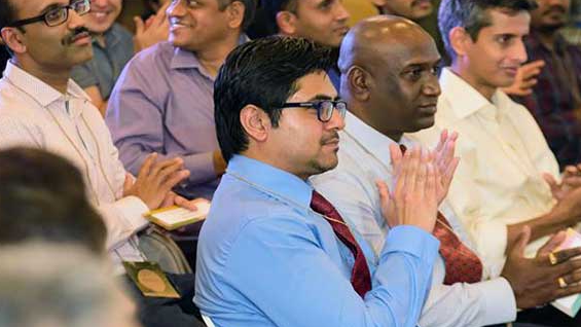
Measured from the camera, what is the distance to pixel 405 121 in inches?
194

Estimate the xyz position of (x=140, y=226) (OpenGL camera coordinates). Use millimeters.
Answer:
(-363, -153, -4906)

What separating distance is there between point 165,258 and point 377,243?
0.78 m

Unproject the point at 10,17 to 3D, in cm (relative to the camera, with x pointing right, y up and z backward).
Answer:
(-70, 36, -510)

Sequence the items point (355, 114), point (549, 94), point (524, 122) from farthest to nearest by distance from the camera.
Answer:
point (549, 94), point (524, 122), point (355, 114)

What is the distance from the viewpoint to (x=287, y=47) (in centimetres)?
399

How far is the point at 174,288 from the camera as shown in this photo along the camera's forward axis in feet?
14.7

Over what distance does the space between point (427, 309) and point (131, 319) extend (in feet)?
10.2

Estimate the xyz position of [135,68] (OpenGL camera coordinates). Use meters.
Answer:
(-0.46, 0.28, -6.04)

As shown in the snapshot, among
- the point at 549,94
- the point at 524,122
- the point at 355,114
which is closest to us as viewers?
the point at 355,114

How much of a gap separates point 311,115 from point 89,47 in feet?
4.40

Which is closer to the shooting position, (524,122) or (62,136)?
(62,136)

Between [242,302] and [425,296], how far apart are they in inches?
16.2

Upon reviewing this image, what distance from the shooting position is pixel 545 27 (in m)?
8.10

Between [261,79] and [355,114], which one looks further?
[355,114]

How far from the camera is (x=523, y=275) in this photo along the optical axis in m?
5.01

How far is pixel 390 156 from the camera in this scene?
15.6ft

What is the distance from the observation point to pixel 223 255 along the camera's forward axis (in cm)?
361

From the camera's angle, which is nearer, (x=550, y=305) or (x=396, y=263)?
(x=396, y=263)

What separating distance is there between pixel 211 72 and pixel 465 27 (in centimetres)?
78

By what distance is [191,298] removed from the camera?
14.7ft

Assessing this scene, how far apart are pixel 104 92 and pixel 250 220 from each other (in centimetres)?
337

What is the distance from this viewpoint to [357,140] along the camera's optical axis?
15.7 feet
